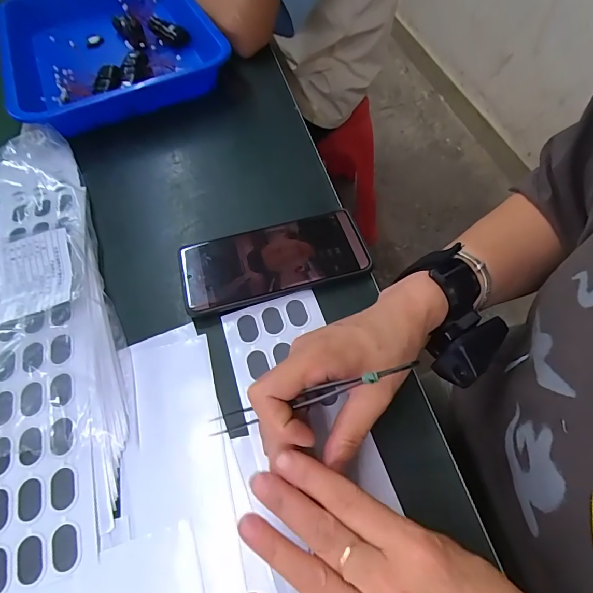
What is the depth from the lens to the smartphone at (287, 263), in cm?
35.2
